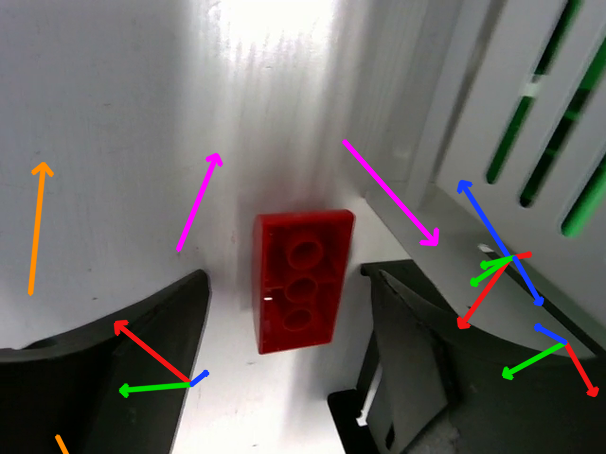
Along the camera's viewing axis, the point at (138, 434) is 9 centimetres out.
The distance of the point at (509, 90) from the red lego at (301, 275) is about 8 centimetres.
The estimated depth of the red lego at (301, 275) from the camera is 13 centimetres.
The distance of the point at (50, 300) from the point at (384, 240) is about 14 centimetres.
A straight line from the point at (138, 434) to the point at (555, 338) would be 10 centimetres long.
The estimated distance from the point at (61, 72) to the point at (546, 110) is 12 centimetres.
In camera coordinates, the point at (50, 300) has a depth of 14 centimetres.
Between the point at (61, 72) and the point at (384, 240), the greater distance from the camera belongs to the point at (384, 240).
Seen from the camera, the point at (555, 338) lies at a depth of 8 centimetres.
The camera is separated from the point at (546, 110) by 8 centimetres.
